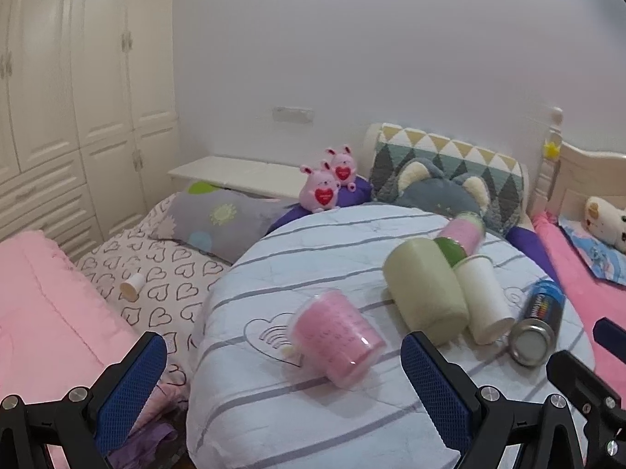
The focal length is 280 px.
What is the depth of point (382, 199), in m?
1.081
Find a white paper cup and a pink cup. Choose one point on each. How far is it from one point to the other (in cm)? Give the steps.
White paper cup: at (490, 320), depth ≈ 23.1 cm
Pink cup: at (327, 330), depth ≈ 22.0 cm
Gap across the image ≈ 18.1 cm
Depth gap = 23.1 - 22.0 = 1.1 cm
Straight-line distance = √(gap across the image² + depth gap²) = √(18.1² + 1.1²) = 18.1 cm
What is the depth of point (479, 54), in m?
0.757
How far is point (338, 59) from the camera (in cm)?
111.4
